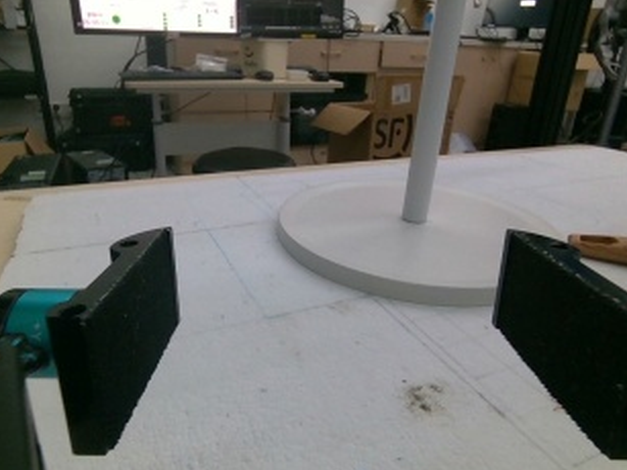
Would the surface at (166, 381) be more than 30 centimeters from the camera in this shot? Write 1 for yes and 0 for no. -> 0
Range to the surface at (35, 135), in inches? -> The depth is 94.9 inches.
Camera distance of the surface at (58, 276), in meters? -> Estimated at 0.258 meters.
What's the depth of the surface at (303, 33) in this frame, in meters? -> 1.909 meters, roughly.
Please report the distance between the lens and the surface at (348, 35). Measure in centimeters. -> Roughly 268.7 centimeters from the viewpoint.
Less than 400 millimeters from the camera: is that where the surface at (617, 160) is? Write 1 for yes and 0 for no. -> 0
